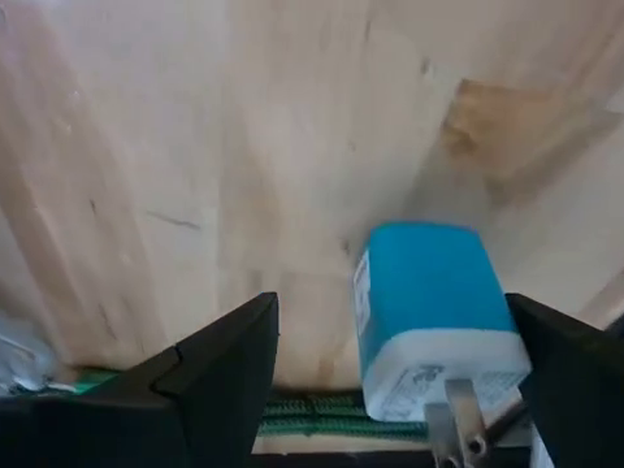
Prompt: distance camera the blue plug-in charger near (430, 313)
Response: The blue plug-in charger near (430, 313) sits about 3.3 in away.

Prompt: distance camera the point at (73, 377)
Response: The point at (73, 377) sits about 5.5 in away.

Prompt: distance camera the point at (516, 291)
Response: The point at (516, 291) sits about 4.7 in away.

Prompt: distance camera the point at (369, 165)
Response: The point at (369, 165) sits about 3.4 in away.

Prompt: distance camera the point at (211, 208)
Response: The point at (211, 208) sits about 3.7 in away.

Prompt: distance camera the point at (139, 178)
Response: The point at (139, 178) sits about 3.4 in away.

